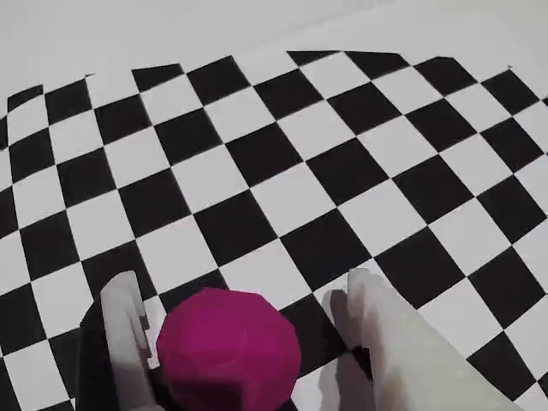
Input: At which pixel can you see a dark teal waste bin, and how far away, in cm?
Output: I don't see any dark teal waste bin in this image.
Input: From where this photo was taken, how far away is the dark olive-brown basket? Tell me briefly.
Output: I don't see any dark olive-brown basket in this image.
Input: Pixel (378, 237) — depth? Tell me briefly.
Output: The depth is 13.7 centimetres.
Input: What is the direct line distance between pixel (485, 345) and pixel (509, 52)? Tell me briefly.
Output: It's about 13.0 centimetres.
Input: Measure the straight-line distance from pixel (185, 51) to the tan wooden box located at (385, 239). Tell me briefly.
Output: I'd need a view that shows the tan wooden box, and this one doesn't.
